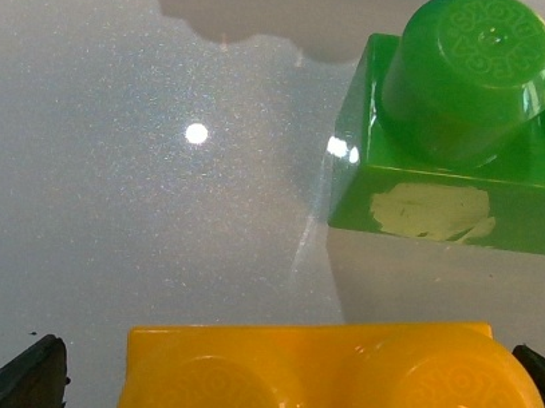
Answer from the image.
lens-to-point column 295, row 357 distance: 8.3 centimeters
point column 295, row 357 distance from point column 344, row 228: 5.9 centimeters
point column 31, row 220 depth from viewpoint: 13.7 centimeters
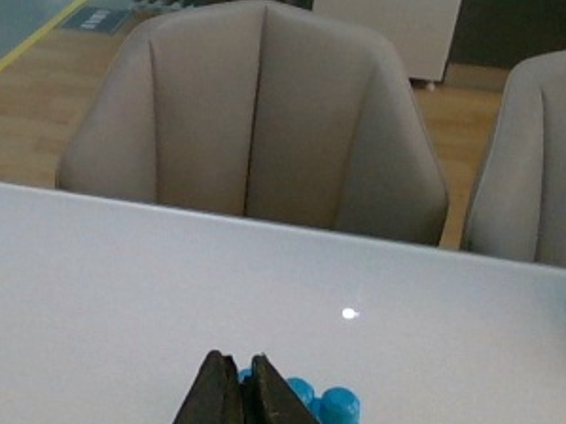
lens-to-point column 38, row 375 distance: 60.9 centimeters
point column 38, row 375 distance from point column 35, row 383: 0.9 centimeters
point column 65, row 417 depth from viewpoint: 57.3 centimeters
